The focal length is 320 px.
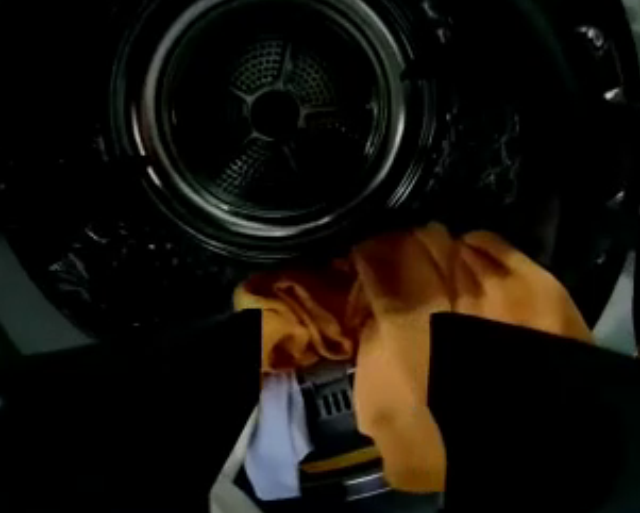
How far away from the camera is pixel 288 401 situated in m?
0.264

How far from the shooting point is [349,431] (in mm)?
254

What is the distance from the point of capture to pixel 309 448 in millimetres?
243

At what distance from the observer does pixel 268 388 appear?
0.891 feet

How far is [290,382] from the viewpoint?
273mm
